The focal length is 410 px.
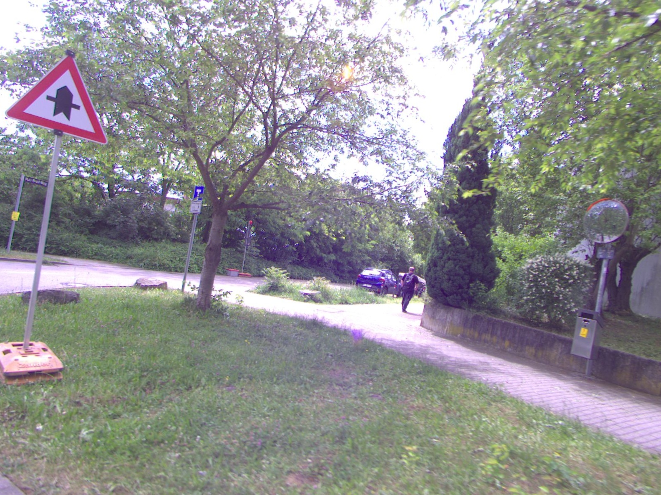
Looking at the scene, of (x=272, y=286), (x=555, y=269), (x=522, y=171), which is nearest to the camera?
(x=522, y=171)

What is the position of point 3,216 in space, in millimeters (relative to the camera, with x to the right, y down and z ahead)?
(-14547, -1330, 18504)

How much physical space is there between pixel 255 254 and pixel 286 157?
15518mm

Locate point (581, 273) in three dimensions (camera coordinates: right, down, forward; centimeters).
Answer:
(532, 53, 852)

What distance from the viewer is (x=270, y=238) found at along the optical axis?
2691 cm

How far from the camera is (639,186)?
8.44 meters

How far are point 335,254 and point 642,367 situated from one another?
26462mm

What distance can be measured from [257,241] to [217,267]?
21151 millimetres

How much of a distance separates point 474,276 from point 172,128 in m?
8.18

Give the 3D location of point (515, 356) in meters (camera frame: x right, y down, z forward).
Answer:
(4.09, 2.33, 8.86)

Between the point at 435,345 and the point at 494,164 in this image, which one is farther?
the point at 435,345

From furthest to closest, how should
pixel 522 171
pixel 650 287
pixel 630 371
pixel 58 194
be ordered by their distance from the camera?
pixel 58 194, pixel 650 287, pixel 630 371, pixel 522 171

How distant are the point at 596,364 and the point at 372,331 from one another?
4.61 meters

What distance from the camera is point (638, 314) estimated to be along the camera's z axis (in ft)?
39.9

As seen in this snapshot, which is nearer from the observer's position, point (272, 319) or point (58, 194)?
point (272, 319)

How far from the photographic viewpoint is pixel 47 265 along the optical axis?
1496cm

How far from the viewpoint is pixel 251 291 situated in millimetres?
15588

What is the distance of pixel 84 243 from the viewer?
750 inches

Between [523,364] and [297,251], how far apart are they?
957 inches

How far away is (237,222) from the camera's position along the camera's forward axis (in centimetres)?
2264

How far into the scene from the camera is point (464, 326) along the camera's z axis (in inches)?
408

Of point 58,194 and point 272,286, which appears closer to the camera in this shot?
point 272,286

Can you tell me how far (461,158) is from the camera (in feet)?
10.1
